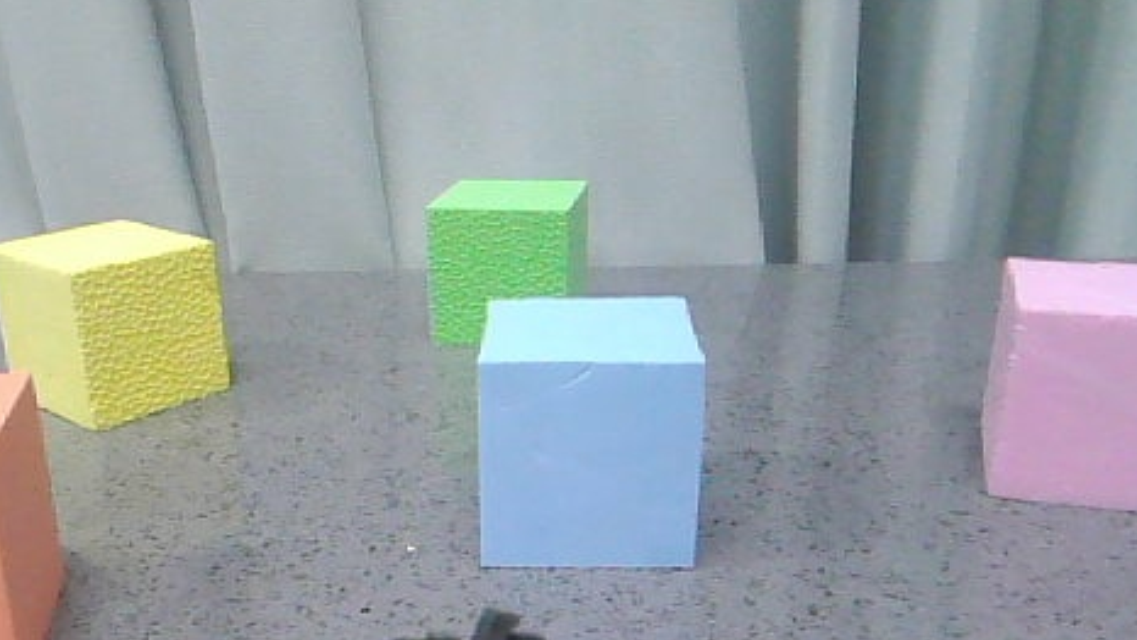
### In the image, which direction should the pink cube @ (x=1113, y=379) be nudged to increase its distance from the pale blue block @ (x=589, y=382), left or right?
Right

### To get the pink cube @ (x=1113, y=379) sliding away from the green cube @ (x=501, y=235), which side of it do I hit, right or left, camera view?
Left

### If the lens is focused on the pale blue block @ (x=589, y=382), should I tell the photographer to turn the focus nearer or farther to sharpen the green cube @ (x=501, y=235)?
Farther

